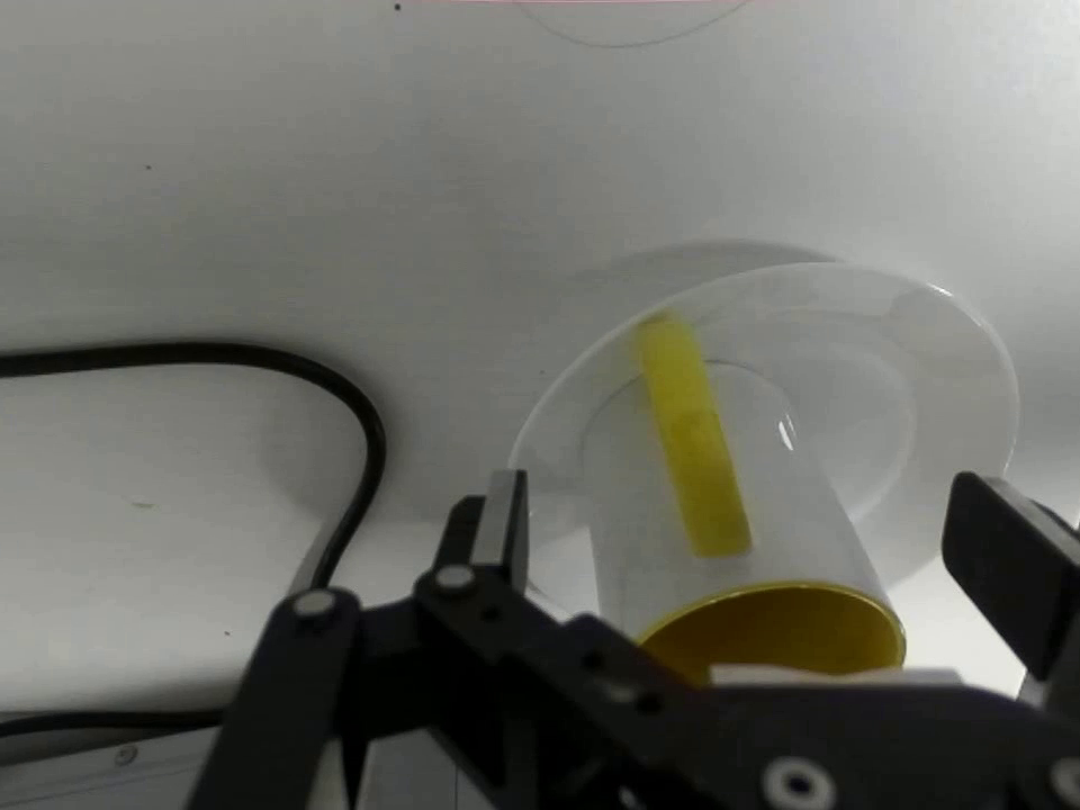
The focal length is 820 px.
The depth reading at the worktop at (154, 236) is 22.6 cm.
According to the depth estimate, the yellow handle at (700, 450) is 19.5 cm from the camera.
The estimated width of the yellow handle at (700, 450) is 1.6 cm.
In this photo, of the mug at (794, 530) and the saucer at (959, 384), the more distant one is the saucer.
